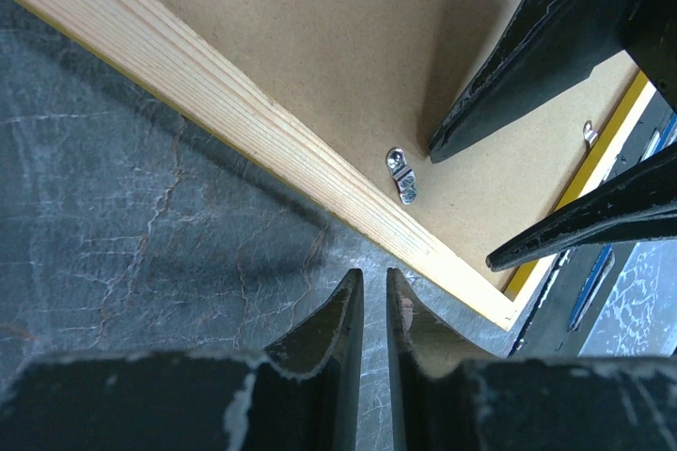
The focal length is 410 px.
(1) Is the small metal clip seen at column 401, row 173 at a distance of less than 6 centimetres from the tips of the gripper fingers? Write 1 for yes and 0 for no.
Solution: 1
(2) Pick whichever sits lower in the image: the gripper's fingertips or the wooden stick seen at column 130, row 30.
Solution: the gripper's fingertips
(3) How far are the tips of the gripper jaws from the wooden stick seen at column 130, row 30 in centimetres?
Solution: 10.2 centimetres
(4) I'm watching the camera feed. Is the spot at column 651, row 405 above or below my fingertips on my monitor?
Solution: below
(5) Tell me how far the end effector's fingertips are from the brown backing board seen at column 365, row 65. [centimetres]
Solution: 7.3 centimetres
